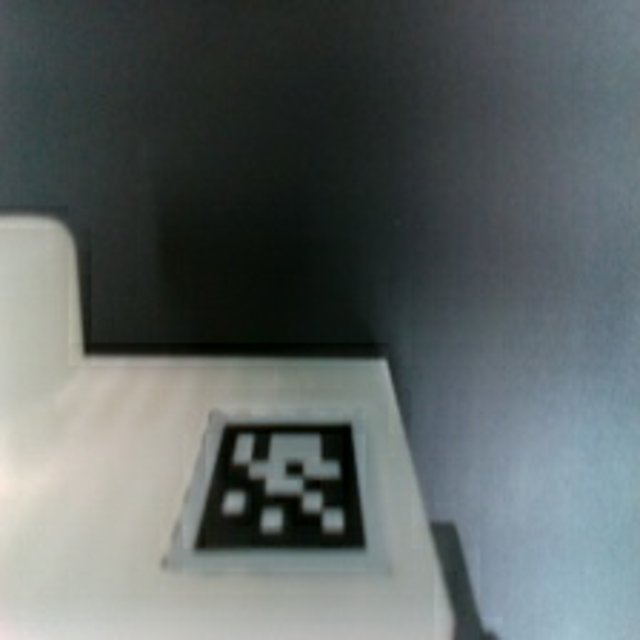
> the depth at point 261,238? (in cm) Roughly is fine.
I'd say 8cm.
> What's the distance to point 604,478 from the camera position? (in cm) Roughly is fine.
9cm, roughly.
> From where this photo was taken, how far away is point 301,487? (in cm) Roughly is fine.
It's roughly 5cm from the lens.
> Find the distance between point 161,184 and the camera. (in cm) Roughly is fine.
Roughly 8cm from the viewpoint.
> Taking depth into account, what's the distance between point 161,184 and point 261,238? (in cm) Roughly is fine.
2cm
